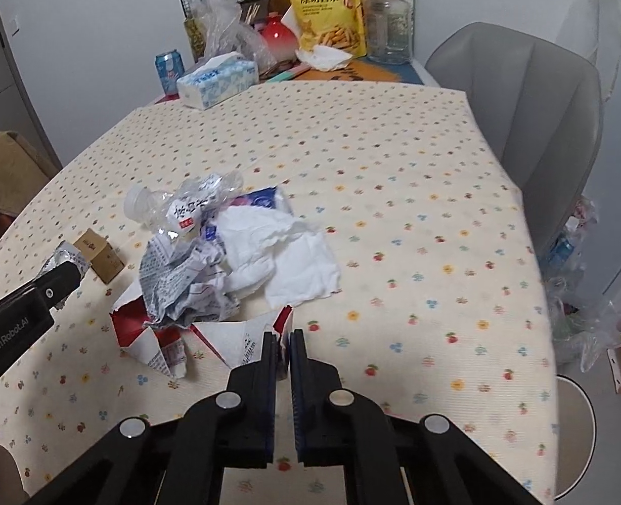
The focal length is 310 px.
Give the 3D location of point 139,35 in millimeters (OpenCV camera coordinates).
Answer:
(-629, -851, 847)

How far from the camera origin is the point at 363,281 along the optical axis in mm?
217

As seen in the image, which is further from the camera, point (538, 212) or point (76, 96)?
point (76, 96)

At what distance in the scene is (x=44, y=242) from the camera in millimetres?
288

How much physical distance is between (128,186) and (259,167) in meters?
0.175

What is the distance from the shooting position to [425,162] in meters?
0.319

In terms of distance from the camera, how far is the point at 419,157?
1.073 ft

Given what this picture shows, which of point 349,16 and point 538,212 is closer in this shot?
point 538,212

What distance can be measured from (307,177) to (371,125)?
0.152 meters

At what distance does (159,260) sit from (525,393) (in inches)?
9.79

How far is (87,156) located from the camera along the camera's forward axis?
0.455 metres

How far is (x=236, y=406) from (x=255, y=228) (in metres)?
0.153

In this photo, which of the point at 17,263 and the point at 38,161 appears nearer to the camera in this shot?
the point at 17,263

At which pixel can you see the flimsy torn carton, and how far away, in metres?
[229,340], 0.155 metres

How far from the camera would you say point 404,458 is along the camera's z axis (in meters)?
0.064

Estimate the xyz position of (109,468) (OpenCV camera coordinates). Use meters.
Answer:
(-0.045, 0.050, 0.047)

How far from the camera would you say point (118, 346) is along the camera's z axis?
0.188 meters

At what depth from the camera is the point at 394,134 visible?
36.9 centimetres
